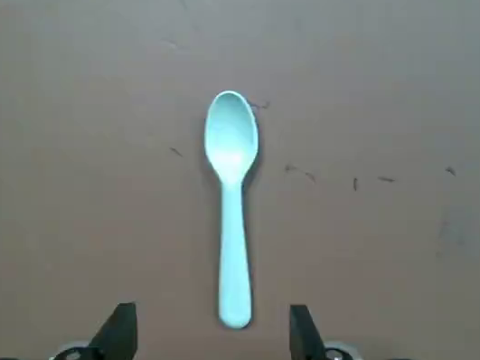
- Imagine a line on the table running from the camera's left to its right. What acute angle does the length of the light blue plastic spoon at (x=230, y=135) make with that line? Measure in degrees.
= 89
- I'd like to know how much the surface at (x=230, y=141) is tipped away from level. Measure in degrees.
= 3
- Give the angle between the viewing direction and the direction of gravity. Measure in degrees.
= 11
